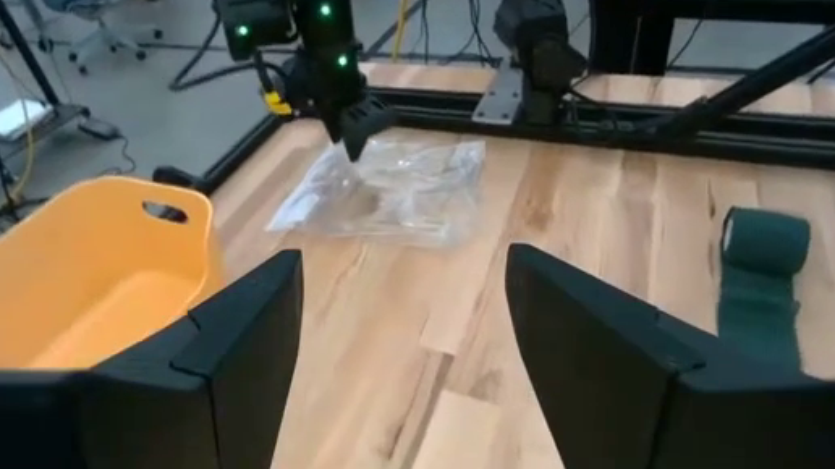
The dark green bandage at pixel (764, 243) is positioned to the gripper's right.
In the pointing direction, the distance still to close between the jaws and the dark green bandage at pixel (764, 243) is 282 mm.
